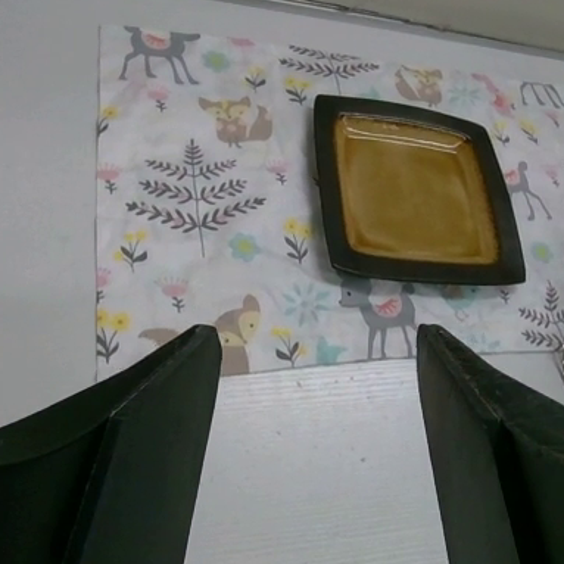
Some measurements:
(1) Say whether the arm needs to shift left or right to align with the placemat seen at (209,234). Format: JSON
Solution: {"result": "left"}
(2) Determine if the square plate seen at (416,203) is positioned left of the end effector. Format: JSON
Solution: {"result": false}
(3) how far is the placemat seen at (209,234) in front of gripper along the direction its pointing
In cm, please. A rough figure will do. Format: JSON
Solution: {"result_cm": 24}
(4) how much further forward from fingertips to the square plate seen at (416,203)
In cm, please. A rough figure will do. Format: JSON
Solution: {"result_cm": 32}
